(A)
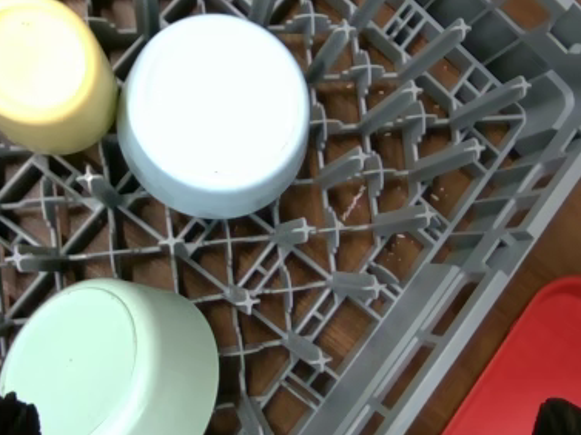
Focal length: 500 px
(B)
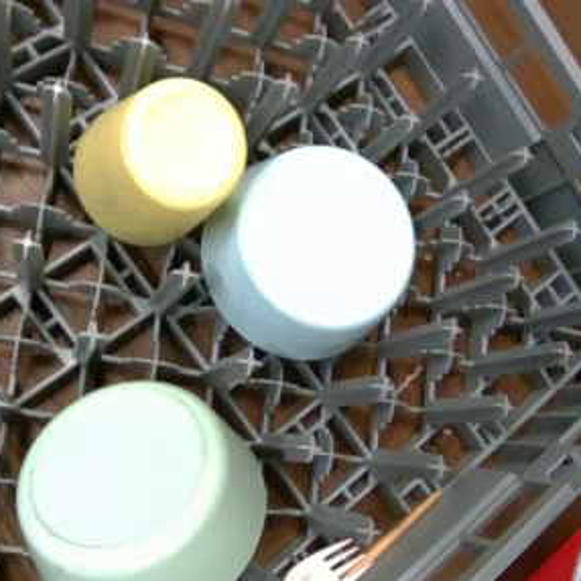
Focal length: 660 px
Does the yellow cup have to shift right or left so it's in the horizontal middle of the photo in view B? right
